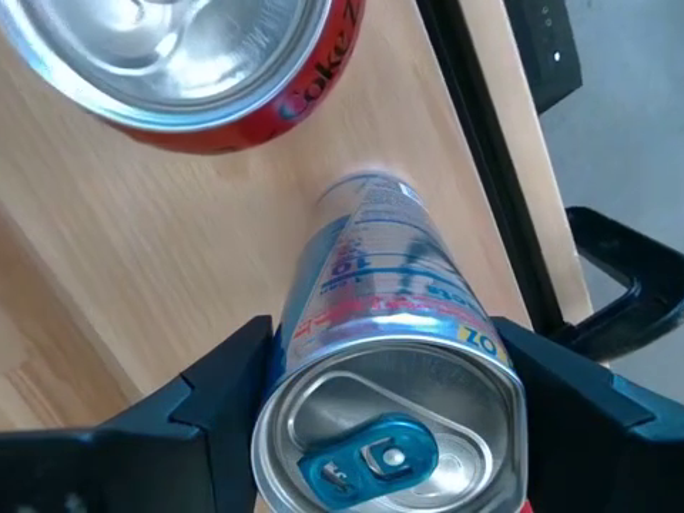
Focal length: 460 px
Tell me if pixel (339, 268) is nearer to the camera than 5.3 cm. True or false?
False

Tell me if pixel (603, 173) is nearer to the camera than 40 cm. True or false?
False

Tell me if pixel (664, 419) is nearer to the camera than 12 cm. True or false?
True

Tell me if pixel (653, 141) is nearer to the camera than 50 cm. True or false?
False

